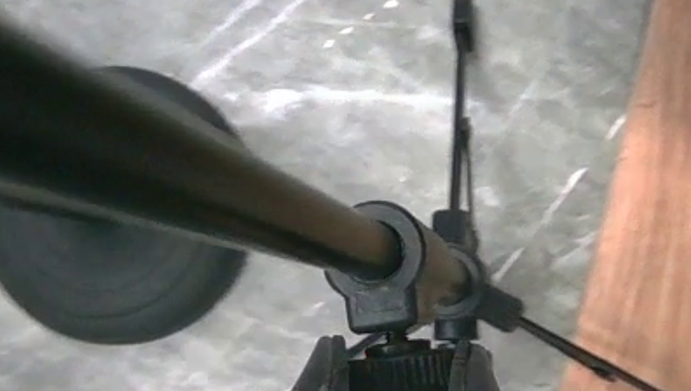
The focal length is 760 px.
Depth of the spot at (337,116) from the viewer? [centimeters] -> 30.9 centimeters
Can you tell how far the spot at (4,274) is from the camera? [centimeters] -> 30.9 centimeters
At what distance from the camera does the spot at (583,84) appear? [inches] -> 11.5 inches
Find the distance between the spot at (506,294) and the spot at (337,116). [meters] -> 0.099 meters
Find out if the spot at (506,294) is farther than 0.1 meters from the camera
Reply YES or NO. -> YES
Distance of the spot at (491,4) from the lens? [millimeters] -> 303 millimeters
